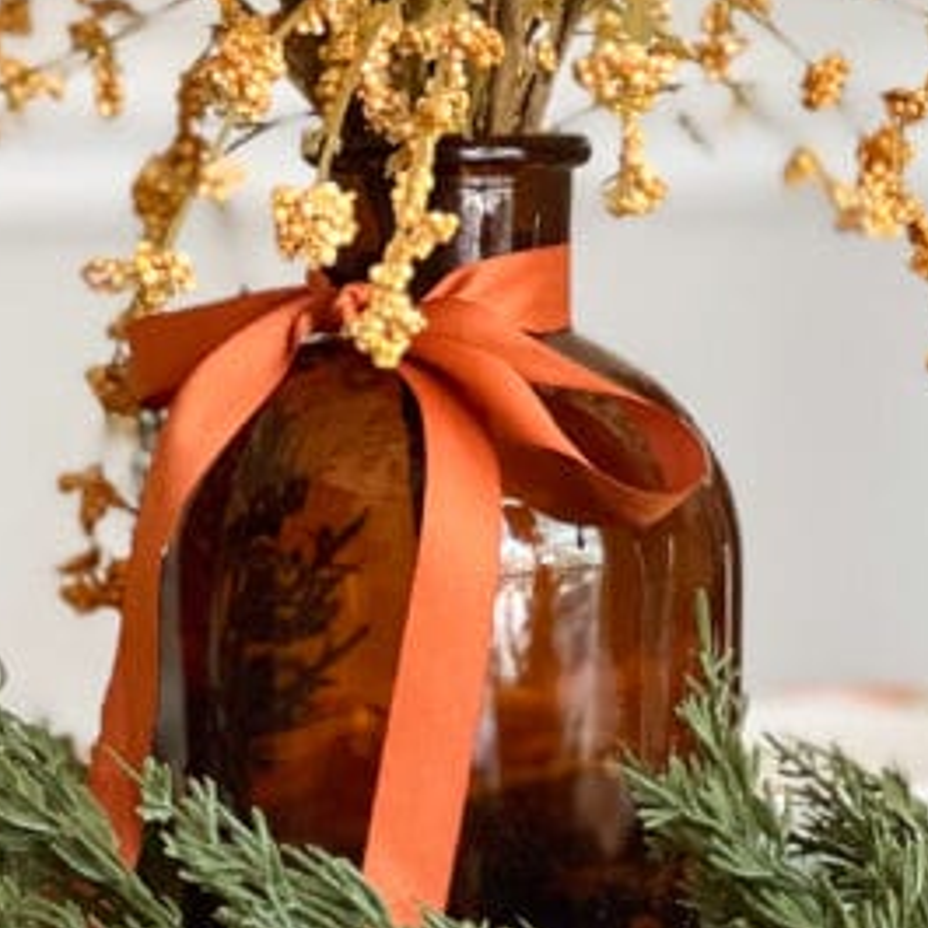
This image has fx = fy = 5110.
Query: Give the depth of the spot at <323, 572> relative to the camera. (Unit: meters)
Result: 1.21 m
Query: How far is the spot at <358, 565> from me, looking through this camera? (Unit: meters)
Result: 1.20 m
Query: Roughly how far is the amber glass bottle at <348, 593> from the orange ribbon at <432, 660> in the actual scene? (Unit: meters)
Result: 0.04 m
Query: In this picture, how far from the camera is the amber glass bottle at <348, 593>? (Unit: meters)
Result: 1.20 m
Query: Could you work out the distance between the spot at <330, 782> and the spot at <323, 572>? (Unit: meters)
Result: 0.05 m
Query: What's the distance from my viewpoint to the orange ribbon at <432, 660>? (Unit: meters)
Result: 1.18 m
